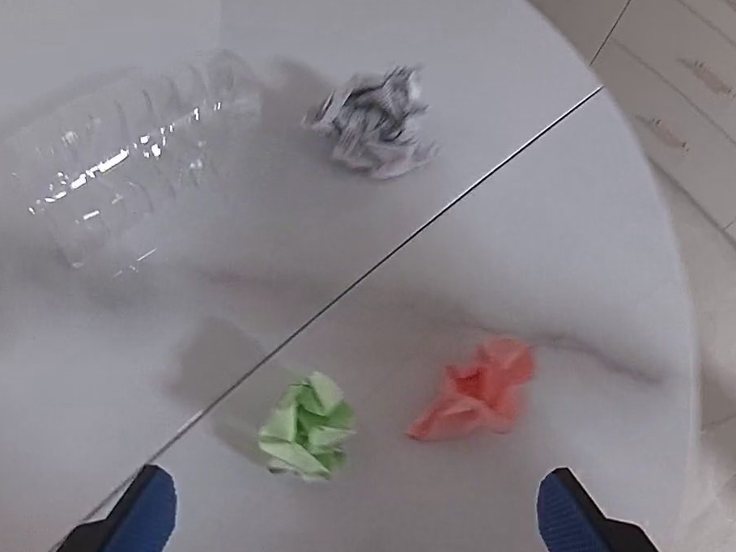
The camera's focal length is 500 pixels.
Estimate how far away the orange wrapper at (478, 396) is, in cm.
21.5
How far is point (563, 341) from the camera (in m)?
0.245
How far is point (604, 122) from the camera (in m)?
0.345
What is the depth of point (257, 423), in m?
0.199
